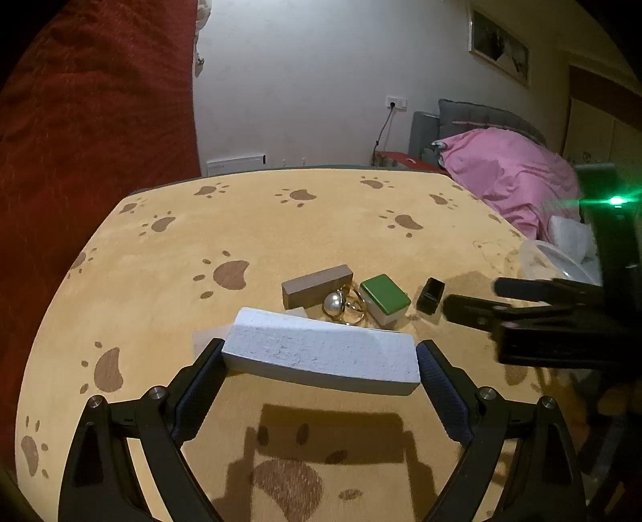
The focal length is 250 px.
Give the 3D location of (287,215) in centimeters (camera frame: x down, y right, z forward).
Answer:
(-7.9, -4.7, 32.9)

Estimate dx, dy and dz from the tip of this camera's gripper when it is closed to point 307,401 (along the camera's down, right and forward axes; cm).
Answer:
(5.1, -0.9, 2.0)

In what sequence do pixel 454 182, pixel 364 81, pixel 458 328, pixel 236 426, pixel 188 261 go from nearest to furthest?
pixel 236 426
pixel 458 328
pixel 188 261
pixel 454 182
pixel 364 81

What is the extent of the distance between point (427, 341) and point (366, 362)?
0.032 metres

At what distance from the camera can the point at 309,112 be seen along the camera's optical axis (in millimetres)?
1392

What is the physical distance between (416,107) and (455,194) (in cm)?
155.8

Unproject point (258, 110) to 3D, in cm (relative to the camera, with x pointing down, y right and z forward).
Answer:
(-104.3, -40.8, 130.4)

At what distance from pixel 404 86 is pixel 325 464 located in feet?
6.645

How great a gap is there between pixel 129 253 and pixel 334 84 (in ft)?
5.376

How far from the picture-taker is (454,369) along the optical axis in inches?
3.28

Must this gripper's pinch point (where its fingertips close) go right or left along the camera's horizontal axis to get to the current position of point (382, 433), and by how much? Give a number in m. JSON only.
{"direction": "right", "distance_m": 0.040}

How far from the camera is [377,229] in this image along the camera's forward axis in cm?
31.4

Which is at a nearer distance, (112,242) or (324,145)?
(112,242)

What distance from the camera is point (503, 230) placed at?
36.3cm

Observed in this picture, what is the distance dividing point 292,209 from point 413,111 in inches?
70.48

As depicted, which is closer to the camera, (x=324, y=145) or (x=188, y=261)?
(x=188, y=261)

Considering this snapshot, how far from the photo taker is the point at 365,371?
0.098 metres

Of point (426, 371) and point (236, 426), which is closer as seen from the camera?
point (426, 371)

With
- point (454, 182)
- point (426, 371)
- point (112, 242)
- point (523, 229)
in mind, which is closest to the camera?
point (426, 371)

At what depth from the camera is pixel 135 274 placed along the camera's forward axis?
0.226 metres

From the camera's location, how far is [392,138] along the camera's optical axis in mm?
1620

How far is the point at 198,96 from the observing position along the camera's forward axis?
1122 mm

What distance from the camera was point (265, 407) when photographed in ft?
0.474

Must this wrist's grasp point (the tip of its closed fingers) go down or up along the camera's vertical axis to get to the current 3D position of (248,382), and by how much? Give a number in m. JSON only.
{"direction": "down", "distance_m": 0.042}

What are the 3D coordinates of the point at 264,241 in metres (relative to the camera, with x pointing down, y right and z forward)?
(-0.036, -0.067, 0.281)

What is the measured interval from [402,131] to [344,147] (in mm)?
494

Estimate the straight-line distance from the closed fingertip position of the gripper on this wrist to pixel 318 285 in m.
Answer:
0.071
